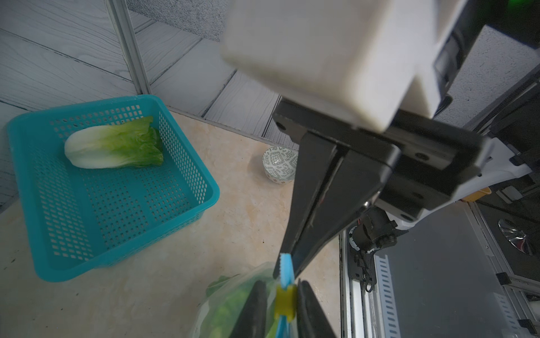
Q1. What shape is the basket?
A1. It's roughly rectangular with rounded corners.

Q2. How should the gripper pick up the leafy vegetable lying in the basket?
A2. Close gently around the thick pale end so the leaves don't get crushed or torn.

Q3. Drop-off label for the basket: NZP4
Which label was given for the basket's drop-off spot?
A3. NZP4

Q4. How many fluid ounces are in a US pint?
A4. 16 fluid ounces

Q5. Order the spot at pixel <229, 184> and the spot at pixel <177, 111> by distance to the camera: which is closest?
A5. the spot at pixel <229, 184>

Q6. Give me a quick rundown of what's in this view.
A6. A robot gripper is reaching over a light tan surface, with something pale green and blurry near its jaw tips. A teal basket with a leafy vegetable in it sits on the left, and a small round whitish item is further back. Another robot arm or similar machinery is visible on the right, by a grey panel.

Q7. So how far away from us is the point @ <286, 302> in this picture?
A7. 88 millimetres

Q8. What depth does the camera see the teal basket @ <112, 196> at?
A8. 407 millimetres

